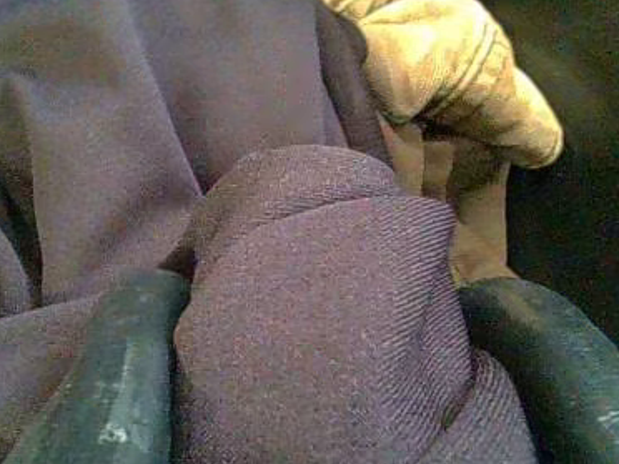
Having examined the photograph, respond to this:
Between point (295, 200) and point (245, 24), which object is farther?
point (245, 24)

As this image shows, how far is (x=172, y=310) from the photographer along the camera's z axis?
0.282ft

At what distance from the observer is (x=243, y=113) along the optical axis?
14.3 centimetres

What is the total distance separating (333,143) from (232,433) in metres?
0.10

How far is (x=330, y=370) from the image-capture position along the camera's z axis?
2.70 inches

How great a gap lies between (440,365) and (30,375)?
5.7 cm

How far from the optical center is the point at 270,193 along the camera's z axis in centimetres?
9.4

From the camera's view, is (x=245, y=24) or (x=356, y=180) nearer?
(x=356, y=180)

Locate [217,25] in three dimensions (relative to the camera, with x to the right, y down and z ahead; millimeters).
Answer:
(-20, -45, 147)

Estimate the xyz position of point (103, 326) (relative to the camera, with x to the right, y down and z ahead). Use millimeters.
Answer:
(-25, 11, 80)

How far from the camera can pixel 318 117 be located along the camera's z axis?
0.493 feet

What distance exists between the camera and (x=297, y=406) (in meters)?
0.07

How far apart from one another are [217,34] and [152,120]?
2.9 centimetres

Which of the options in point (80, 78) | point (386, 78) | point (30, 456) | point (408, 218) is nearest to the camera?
point (30, 456)

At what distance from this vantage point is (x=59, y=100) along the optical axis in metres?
0.13

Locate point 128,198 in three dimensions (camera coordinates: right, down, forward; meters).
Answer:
(-0.034, -0.006, 0.124)

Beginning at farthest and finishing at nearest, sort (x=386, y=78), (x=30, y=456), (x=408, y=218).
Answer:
(x=386, y=78) → (x=408, y=218) → (x=30, y=456)

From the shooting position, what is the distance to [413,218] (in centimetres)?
8.8

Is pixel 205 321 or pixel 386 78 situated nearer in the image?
pixel 205 321

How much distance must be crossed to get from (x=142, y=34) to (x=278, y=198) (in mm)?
65

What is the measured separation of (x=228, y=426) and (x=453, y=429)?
2.2 cm

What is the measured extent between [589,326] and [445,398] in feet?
0.07

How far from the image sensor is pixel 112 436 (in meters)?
0.06
